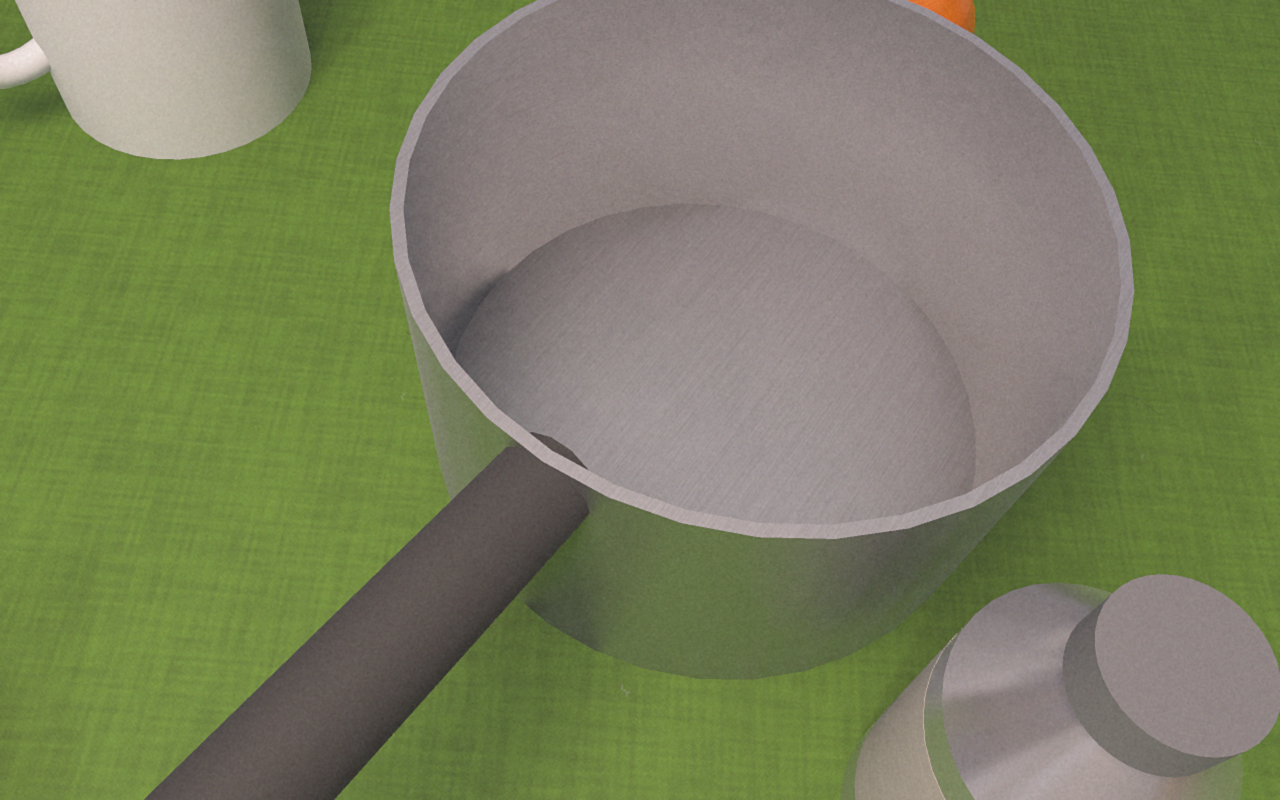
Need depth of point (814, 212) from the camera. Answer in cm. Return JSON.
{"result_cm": 36.6}
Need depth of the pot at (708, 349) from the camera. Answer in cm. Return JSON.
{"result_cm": 34.3}
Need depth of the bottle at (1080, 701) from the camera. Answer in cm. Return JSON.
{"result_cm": 18.3}
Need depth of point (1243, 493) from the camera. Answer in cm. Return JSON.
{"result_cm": 33.5}
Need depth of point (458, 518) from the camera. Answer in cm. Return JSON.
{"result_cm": 20.5}
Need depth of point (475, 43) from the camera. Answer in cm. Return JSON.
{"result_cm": 27.5}
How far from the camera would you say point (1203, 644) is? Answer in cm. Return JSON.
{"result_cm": 17.9}
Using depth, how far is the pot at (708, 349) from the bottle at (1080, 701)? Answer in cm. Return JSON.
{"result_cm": 18.1}
